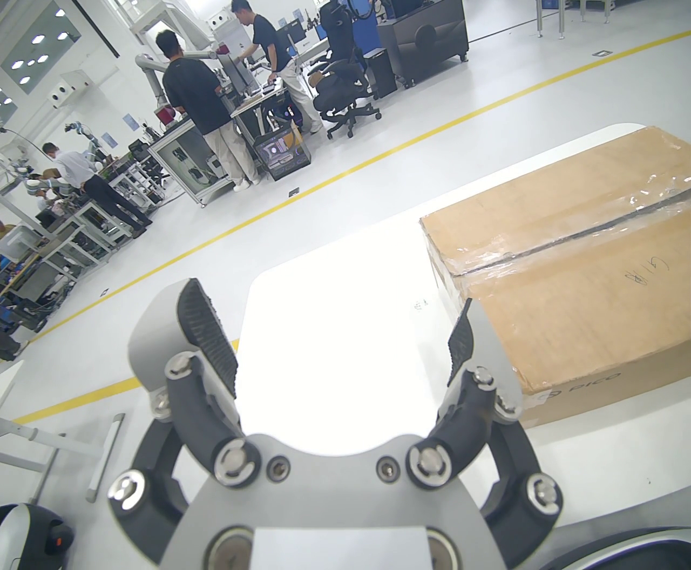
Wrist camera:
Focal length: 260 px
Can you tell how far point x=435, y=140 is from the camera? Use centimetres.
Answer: 204
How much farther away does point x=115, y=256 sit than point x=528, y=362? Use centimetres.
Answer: 375
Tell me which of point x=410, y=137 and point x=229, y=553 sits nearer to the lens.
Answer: point x=229, y=553
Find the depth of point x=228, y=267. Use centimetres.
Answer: 215
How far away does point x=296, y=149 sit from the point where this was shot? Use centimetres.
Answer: 277
